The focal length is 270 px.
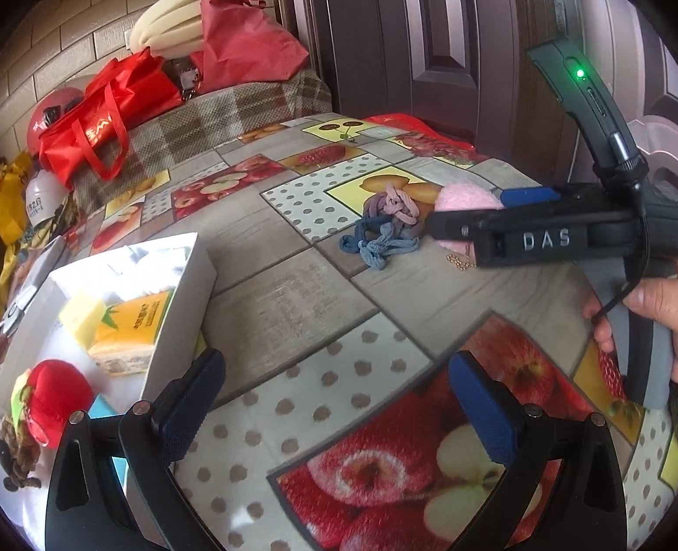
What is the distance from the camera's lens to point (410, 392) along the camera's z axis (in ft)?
0.406

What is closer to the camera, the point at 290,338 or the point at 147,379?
the point at 147,379

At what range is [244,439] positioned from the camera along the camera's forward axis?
0.367 ft

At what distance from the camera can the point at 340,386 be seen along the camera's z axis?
0.431 feet

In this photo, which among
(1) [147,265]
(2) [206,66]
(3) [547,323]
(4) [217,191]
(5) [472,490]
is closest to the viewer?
(5) [472,490]

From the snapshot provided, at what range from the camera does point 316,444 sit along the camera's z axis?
110 mm

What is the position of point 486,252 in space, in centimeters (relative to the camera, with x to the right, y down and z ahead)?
(5.9, -0.9, 9.7)

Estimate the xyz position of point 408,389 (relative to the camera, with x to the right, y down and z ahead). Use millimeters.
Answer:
(36, 58, 125)

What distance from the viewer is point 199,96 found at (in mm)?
518

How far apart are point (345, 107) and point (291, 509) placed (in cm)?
83.3

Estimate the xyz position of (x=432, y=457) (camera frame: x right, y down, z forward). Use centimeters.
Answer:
(4.3, 8.3, 9.7)

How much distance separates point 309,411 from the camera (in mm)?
123

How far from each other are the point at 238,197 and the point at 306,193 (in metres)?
0.085

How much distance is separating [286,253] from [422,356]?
0.432ft

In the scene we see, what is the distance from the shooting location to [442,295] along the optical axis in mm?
167

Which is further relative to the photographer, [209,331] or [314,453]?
[209,331]

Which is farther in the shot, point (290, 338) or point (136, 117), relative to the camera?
point (136, 117)

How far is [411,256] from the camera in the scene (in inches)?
7.74

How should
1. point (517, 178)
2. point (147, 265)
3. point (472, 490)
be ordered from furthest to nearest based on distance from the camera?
point (517, 178) → point (147, 265) → point (472, 490)

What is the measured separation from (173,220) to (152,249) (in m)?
0.135

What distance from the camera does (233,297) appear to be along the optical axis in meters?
0.184

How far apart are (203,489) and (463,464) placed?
0.128 meters

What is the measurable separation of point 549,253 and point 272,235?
0.209 m
